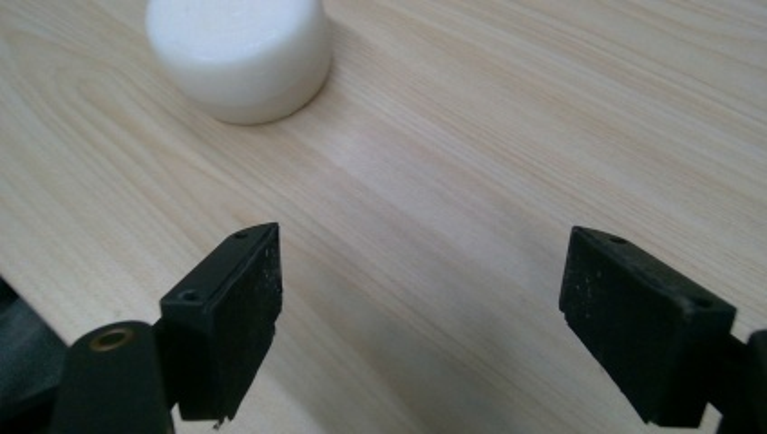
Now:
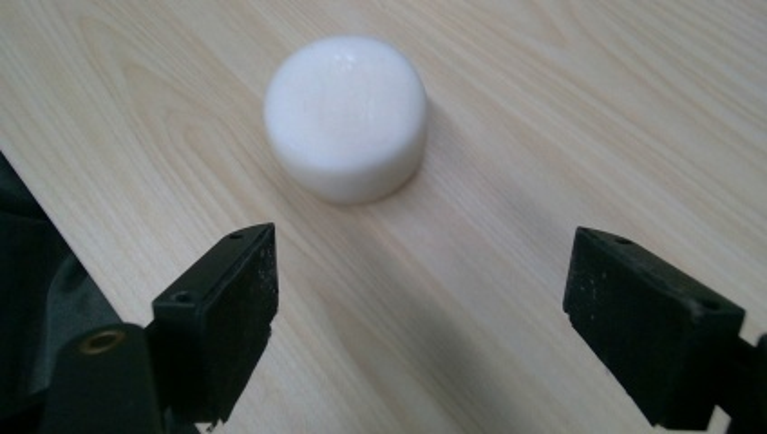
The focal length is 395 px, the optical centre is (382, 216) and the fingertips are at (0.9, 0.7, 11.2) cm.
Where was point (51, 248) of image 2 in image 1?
out of view
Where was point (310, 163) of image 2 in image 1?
[196, 61]
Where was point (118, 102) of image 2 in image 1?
[1, 68]
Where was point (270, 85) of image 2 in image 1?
[151, 1]
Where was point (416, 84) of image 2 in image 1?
out of view
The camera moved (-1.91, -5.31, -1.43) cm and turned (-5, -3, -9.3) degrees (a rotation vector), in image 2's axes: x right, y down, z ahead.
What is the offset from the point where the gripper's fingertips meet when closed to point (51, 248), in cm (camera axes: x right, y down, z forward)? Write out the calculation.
In image 1: out of view, so can't triangulate
Depth by eye ≈ 18.8 cm
Right of the camera ≈ -16.0 cm
Down from the camera ≈ 1.5 cm
Offset = (right, down, depth) - fingertips = (-16.0, 1.5, 18.8) - (0.9, 0.7, 11.2) = (-16.9, 0.8, 7.6) cm
If I closed now, would that point be between the fingertips? no
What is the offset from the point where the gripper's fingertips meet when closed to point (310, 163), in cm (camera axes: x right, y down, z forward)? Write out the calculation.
In image 1: (196, 61)
Lens distortion: small
Without the rotation = (196, 61) rotated by (5, 3, 9.3) degrees = (244, -4)
Parallax in y = -4 - 163 = -167 px
Pixels from centre = -4 - 216 = -220 px
Depth = (focal length × move down - pixels from centre × move ahead) / parallax = (395 × (-5.31) - (-220) × (-1.43)) / (-167) = (-2097.45 - 314.6) / (-167) = -2412.05 / (-167) = 14.4 cm
Right of the camera = (x - centre x) × depth / focal length = (310 - 382) × 14.4 / 395 = -2.6 cm
Down from the camera = (y - centre y) × depth / focal length = (163 - 216) × 14.4 / 395 = -1.9 cm
Offset = (right, down, depth) - fingertips = (-2.6, -1.9, 14.4) - (0.9, 0.7, 11.2) = (-3.5, -2.6, 3.2) cm
If I closed now, would that point be between the fingertips? no
